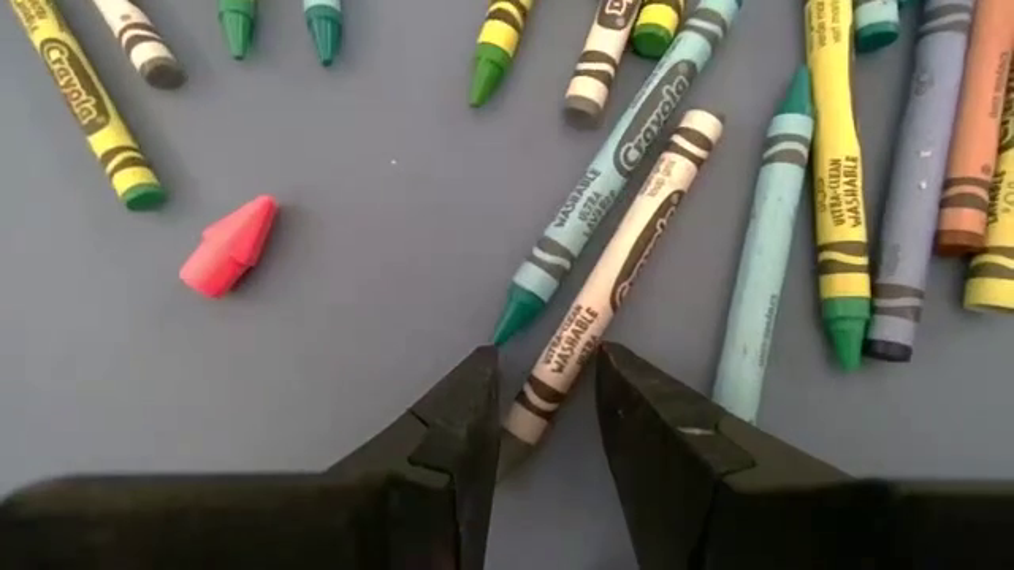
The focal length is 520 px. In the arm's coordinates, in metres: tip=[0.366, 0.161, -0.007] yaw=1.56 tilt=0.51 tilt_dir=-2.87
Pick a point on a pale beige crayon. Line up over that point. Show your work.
Pale beige crayon: at (615, 293)
Where the gripper would land: (557, 369)
Error right in the picture ≈ 0.012 m
Error up in the picture ≈ 0.015 m
Picture right, in the arm's axes = (cos(yaw), sin(yaw)) = (cos(1.56), sin(1.56)) = (0.011, 1.000)
Picture up, in the arm's axes = (-sin(yaw), cos(yaw)) = (-1.000, 0.011)
Move = error right · picture right + error up · picture up = 0.012 · (0.011, 1.000) + 0.015 · (-1.000, 0.011) = (-0.015, 0.012) m
Goal = tip + move = (0.366, 0.161) + (-0.015, 0.012) = (0.351, 0.173) m
Length of the move = √((-0.015)² + 0.012²) = 0.019 m
Already lined up (within 0.02 m)? 0.019 < 0.02, so yes
